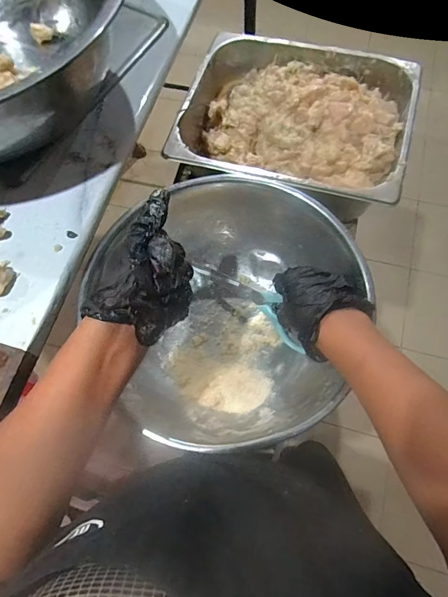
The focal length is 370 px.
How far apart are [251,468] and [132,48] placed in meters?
0.55

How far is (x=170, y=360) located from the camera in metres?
0.49

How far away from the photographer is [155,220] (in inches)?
13.24

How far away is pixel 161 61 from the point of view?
1.687 ft

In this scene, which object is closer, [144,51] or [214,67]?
[144,51]

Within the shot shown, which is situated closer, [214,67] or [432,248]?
[214,67]

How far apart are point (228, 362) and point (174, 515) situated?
233 mm

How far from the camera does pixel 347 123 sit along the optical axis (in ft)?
1.68

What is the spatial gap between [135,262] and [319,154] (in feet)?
1.09

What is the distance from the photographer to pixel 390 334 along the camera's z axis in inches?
48.97

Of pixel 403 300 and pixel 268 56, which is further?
pixel 403 300

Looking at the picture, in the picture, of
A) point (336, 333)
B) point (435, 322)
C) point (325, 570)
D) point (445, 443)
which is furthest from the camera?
point (435, 322)

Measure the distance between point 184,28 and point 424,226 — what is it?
1.12 m

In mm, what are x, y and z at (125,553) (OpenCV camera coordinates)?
(-68, 176, 258)

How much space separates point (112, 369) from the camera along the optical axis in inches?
11.89

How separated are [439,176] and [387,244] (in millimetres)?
400

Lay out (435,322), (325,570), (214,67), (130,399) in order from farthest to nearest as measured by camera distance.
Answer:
1. (435,322)
2. (214,67)
3. (130,399)
4. (325,570)

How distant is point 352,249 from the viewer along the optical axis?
423 mm

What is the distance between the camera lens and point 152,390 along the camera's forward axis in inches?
18.19

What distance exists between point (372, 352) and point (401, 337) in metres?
1.01

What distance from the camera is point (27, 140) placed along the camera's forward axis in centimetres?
41.3

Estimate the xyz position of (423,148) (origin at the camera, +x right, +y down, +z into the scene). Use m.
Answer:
(0.802, -0.604, 1.506)

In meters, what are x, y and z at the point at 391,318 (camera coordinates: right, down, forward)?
(0.566, 0.069, 1.262)
